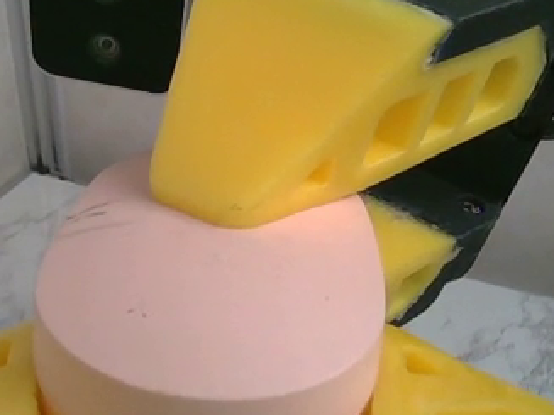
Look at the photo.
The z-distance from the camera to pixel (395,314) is 14.4 centimetres.
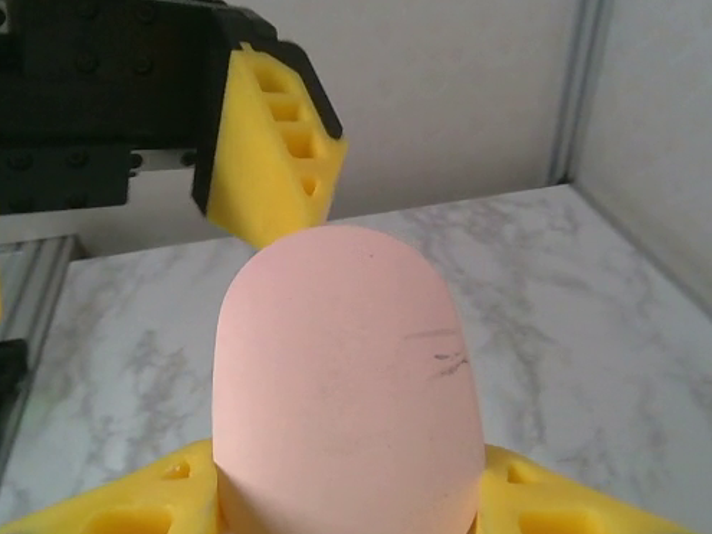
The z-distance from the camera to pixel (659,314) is 61.1 centimetres.
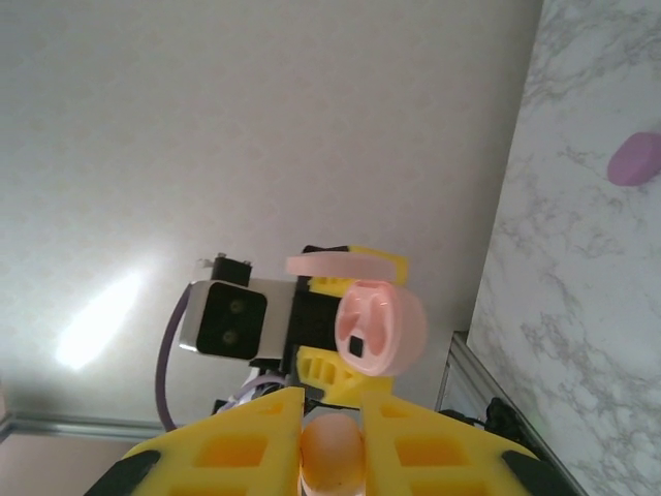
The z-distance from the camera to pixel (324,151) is 74.7 centimetres.
